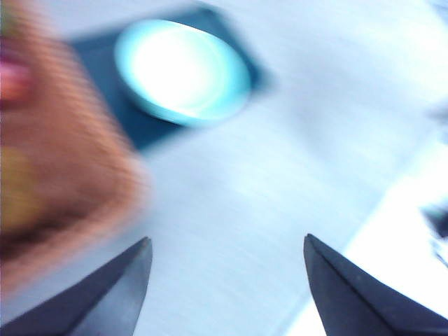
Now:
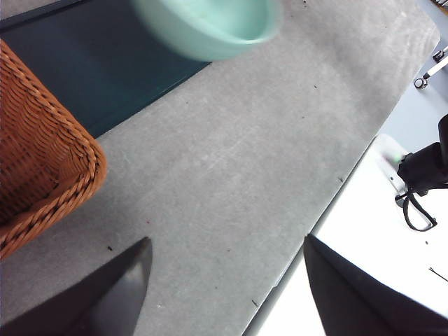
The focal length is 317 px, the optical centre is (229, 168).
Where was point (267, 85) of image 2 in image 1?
[310, 123]
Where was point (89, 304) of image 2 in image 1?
on the gripper
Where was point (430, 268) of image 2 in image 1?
out of view
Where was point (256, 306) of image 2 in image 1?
out of view
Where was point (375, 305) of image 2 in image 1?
on the gripper
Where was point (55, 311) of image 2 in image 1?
on the gripper
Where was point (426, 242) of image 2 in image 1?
out of view
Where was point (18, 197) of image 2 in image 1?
[61, 214]
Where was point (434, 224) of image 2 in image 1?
out of view
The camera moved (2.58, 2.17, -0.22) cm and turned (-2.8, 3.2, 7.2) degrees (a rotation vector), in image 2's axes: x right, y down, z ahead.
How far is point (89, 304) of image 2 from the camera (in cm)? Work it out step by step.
Match in image 1: it moves with the camera, so can't triangulate
Estimated depth ≈ 7.8 cm
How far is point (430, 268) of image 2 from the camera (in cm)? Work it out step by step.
Match in image 1: out of view, so can't triangulate
Estimated depth ≈ 45.6 cm
